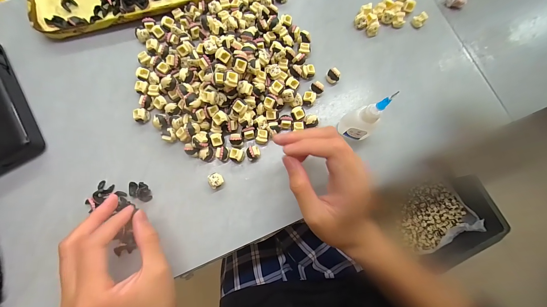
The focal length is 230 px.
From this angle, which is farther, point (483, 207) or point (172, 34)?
point (483, 207)

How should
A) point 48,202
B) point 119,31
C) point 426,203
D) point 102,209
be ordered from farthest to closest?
point 426,203 > point 119,31 > point 48,202 > point 102,209

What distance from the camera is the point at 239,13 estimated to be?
29.1 cm

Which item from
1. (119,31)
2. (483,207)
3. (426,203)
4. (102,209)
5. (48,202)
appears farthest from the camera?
(426,203)

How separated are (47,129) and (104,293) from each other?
0.214 meters

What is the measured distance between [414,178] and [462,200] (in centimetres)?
18.2

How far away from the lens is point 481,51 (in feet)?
1.003

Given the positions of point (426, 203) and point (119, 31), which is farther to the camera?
point (426, 203)

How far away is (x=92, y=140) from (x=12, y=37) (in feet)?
0.569

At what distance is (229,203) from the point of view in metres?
0.259

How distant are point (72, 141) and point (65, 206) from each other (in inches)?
2.92

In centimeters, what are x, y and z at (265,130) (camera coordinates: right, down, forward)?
(-0.9, -2.6, 26.7)

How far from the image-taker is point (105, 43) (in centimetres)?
29.8

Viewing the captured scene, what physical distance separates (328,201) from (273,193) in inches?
3.12

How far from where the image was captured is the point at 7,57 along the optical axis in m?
0.282

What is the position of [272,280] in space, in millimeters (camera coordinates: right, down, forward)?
(-1, 205, 376)

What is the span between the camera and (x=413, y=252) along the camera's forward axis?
82.7cm

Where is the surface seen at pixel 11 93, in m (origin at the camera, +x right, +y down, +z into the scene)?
(-0.294, -0.067, 0.260)

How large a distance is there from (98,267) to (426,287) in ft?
2.969

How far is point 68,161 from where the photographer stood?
10.53 inches

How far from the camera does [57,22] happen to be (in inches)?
11.23

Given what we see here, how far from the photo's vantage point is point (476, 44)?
0.306 metres

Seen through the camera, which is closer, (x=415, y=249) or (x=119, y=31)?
(x=119, y=31)
